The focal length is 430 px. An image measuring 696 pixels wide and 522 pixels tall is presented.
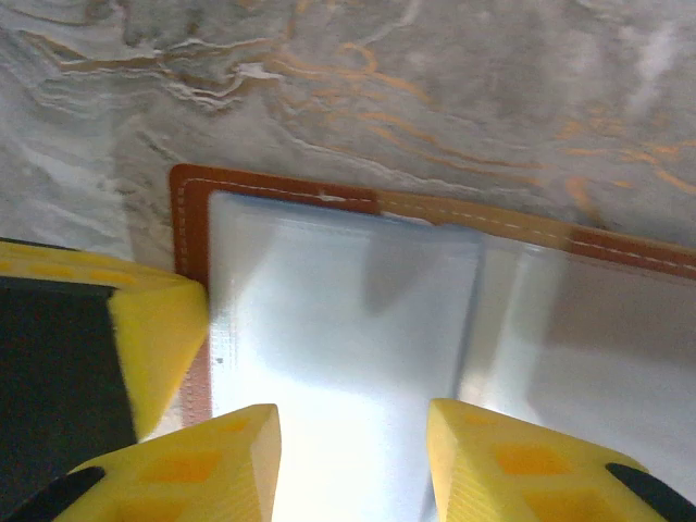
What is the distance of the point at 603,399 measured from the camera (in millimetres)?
107

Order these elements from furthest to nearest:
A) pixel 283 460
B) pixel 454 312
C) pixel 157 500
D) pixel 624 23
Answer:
pixel 283 460
pixel 454 312
pixel 624 23
pixel 157 500

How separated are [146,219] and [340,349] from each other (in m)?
0.07

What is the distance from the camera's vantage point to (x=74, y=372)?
0.08 m

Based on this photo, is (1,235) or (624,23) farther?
(1,235)

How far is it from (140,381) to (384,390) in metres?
0.06

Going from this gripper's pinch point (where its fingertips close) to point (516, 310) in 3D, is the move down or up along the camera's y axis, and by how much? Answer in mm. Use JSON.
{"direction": "up", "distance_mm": 23}

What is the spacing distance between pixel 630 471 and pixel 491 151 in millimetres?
65

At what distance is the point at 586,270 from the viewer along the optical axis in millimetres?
98

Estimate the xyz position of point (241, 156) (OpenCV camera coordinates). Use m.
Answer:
(-0.028, -0.028, 0.111)

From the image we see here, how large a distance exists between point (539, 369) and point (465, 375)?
0.02m

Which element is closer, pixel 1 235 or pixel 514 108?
pixel 514 108

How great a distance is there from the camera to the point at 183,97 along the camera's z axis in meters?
0.11

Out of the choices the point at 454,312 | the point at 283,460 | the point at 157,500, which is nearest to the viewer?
the point at 157,500

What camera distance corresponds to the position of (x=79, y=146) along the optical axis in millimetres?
123

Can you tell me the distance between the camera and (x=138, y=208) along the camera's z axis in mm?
125

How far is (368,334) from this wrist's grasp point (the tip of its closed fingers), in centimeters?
2.7

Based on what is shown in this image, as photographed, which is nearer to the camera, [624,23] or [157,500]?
[157,500]

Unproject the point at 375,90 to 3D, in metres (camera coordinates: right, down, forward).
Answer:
(0.006, -0.039, 0.097)

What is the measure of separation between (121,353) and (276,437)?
0.04m

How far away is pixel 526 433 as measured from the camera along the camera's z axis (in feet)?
0.24

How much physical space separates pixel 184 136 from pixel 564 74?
0.09 metres

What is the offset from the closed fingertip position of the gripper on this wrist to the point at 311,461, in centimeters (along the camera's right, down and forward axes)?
(-1.3, 2.8, 4.1)

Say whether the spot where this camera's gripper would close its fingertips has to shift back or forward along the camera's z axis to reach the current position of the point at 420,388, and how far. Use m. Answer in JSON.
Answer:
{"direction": "forward", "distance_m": 0.023}

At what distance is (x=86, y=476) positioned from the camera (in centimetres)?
6.2

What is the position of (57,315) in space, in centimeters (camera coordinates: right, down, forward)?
(-5.5, 1.0, 7.9)

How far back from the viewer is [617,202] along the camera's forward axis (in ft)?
0.30
